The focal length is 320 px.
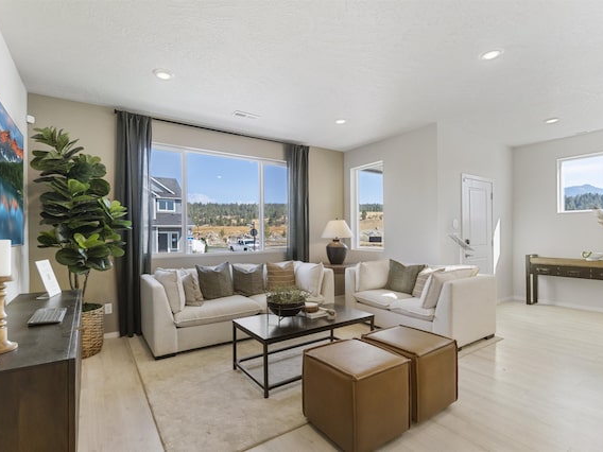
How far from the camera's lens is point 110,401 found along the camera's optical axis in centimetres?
230

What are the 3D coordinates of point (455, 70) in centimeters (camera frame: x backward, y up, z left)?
(-290, 140, -138)

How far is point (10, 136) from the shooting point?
227 cm

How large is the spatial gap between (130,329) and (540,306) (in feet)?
19.8

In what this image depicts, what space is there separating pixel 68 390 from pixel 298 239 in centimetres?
409

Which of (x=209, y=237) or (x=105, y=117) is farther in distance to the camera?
(x=209, y=237)

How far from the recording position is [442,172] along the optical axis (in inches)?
175

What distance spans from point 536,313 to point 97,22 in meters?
6.12

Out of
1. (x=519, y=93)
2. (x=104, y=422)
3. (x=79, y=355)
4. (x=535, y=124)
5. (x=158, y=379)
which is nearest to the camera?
(x=79, y=355)

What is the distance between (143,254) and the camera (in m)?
3.80

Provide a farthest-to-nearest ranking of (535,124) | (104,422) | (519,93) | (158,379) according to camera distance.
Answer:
(535,124) > (519,93) > (158,379) > (104,422)

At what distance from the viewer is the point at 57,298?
2.30 m

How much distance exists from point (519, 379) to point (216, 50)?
12.0 feet

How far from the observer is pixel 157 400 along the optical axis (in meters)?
2.31

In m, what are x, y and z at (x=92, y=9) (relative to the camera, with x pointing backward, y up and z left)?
(-2.03, 1.41, 1.36)

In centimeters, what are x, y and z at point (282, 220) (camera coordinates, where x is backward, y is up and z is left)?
(-520, 10, 31)

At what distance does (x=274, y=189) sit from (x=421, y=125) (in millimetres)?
2357

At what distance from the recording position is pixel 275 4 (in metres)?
2.01

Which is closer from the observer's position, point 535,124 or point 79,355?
point 79,355

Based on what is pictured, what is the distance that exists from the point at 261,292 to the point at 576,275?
4.55 metres

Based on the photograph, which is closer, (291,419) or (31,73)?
(291,419)

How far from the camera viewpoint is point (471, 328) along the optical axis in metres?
3.40

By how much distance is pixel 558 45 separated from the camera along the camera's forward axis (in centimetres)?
253
